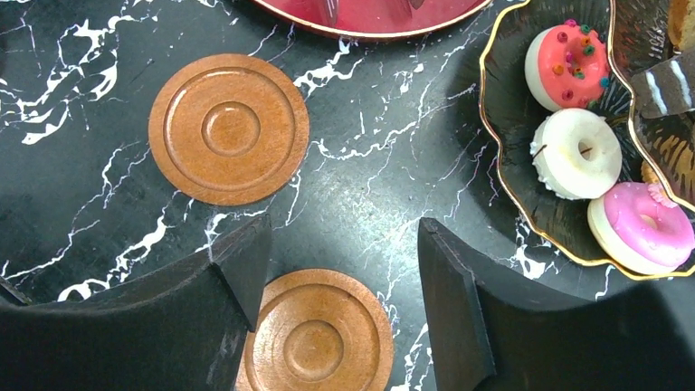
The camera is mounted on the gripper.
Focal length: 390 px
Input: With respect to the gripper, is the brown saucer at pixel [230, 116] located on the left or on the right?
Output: Compared with the jaws, the brown saucer at pixel [230, 116] is off to the left.
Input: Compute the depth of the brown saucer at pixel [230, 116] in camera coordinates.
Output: The depth of the brown saucer at pixel [230, 116] is 280 millimetres.
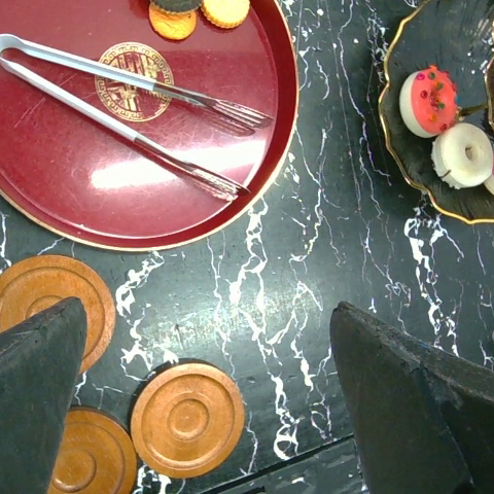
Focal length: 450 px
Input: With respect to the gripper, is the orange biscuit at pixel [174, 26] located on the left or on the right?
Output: Compared with the jaws, the orange biscuit at pixel [174, 26] is off to the left.
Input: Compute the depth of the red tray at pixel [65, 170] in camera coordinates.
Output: The depth of the red tray is 383 millimetres.
